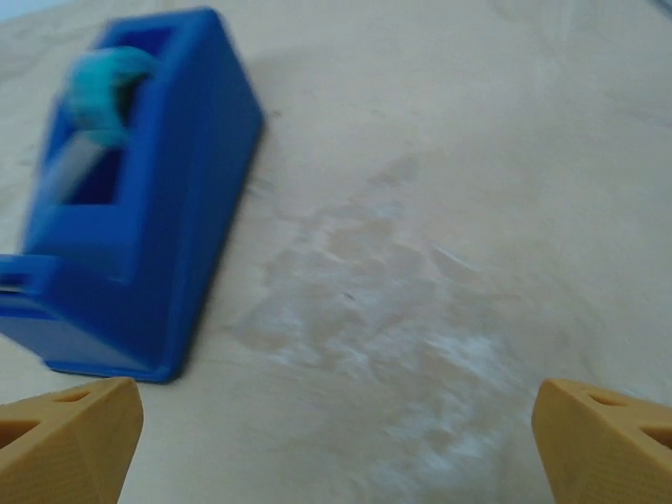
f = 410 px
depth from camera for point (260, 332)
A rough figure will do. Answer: 165 mm or so.
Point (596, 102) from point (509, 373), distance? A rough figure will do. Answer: Best guess: 143 mm.
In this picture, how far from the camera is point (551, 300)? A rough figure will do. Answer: Close to 149 mm.
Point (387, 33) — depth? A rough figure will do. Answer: Close to 264 mm.
